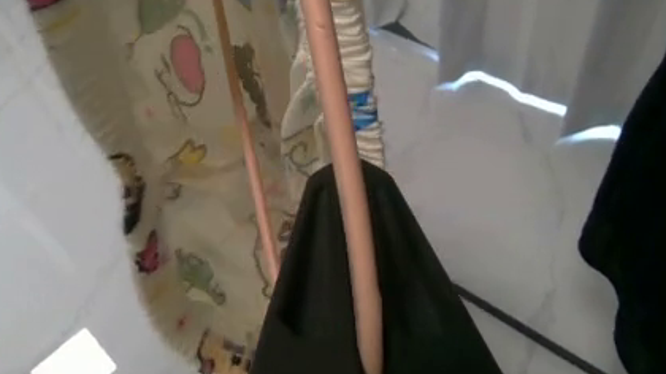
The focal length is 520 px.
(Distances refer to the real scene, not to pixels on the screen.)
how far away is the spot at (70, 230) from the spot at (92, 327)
1.1 feet
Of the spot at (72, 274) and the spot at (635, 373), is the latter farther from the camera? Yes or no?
no
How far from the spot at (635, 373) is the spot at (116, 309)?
3.6 feet
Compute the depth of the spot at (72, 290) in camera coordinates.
4.3 feet
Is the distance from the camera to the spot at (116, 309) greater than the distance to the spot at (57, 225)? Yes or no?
no
